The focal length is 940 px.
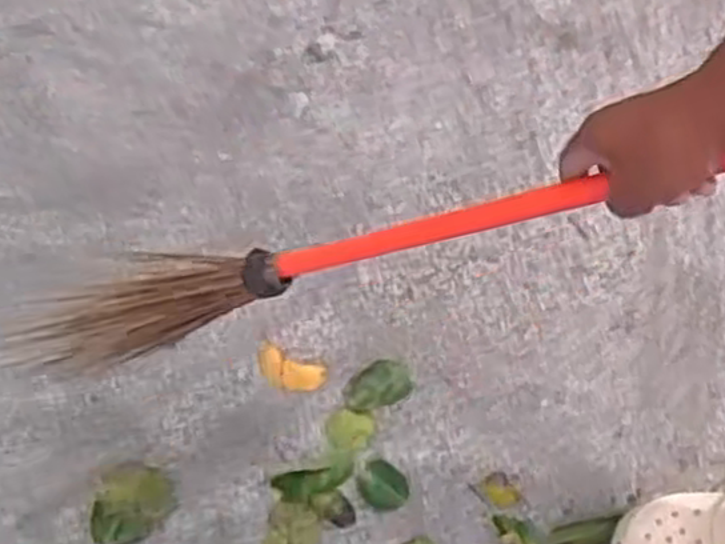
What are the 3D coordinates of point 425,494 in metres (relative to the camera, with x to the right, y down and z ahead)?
(0.085, 0.298, 1.260)

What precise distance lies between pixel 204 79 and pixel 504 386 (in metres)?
0.695

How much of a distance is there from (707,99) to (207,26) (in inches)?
47.13

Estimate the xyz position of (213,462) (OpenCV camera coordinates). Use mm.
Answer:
(-203, 263, 1332)

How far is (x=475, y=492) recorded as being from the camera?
1.249 meters

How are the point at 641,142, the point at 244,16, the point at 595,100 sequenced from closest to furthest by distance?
the point at 641,142
the point at 595,100
the point at 244,16

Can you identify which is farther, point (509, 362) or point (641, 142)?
point (509, 362)

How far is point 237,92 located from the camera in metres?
1.536

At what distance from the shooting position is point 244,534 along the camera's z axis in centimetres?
128.6

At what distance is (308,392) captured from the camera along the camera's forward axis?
1.340m

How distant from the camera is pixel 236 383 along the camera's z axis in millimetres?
1367

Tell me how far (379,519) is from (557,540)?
238 mm

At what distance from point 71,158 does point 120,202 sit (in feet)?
0.397

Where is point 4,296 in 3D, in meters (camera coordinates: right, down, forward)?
(-0.529, 0.037, 1.471)

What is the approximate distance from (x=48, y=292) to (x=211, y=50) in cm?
45.9

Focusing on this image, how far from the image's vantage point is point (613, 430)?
1254 mm

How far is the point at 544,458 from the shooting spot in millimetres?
1256

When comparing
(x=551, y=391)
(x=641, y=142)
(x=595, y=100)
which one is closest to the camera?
(x=641, y=142)

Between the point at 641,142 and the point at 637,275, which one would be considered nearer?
the point at 641,142

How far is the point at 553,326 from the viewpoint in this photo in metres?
1.319

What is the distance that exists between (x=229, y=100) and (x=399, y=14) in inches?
12.16

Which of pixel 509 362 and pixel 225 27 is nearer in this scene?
pixel 509 362

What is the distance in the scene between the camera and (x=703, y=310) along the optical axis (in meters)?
1.289
